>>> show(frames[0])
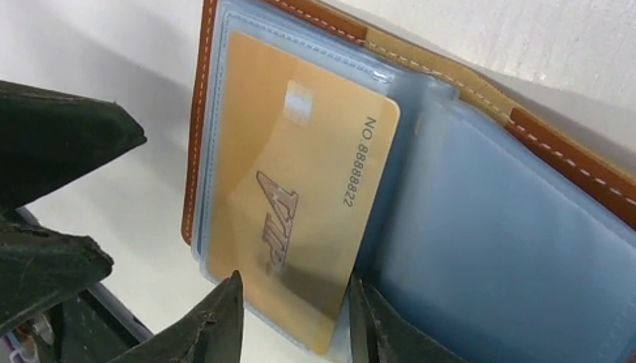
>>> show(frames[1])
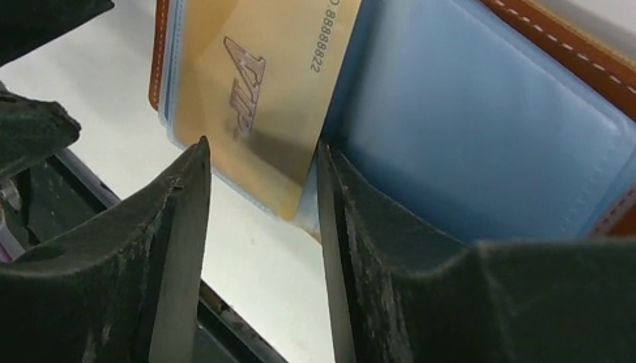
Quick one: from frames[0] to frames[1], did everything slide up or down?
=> up
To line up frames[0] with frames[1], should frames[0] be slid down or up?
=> up
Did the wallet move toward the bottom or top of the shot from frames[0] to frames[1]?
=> top
